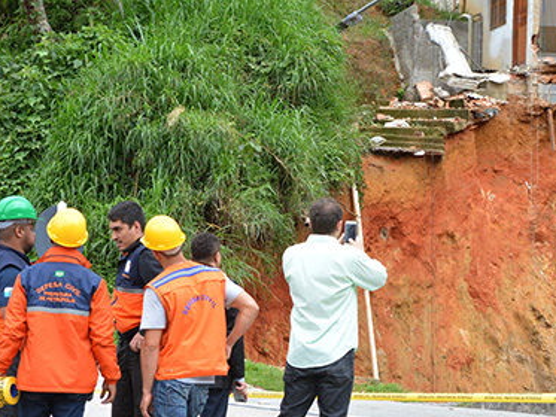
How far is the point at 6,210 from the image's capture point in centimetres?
763

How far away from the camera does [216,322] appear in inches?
281

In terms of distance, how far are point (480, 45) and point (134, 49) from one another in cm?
837

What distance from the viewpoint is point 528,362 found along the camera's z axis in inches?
874

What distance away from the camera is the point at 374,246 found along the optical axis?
22450 mm

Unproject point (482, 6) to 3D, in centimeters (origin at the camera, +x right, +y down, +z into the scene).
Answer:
(455, -450, 2643)

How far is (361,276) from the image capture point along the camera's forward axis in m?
7.44

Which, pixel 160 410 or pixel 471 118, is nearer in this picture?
pixel 160 410

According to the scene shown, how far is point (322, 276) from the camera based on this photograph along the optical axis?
24.5 feet

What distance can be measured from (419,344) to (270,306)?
303cm

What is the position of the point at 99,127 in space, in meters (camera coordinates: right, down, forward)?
(-3.07, -1.39, 20.75)

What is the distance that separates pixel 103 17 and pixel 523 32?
8.52 meters

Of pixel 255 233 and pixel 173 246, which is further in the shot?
pixel 255 233

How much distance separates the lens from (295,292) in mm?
7574

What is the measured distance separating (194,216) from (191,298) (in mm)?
12950

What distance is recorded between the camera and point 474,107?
23040 millimetres

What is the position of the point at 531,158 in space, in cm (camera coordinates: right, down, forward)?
(500, -99, 2323)

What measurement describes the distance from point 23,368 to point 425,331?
1615 cm

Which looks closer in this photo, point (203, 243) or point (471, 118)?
point (203, 243)

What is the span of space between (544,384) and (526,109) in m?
5.41

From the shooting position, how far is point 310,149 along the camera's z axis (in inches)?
833
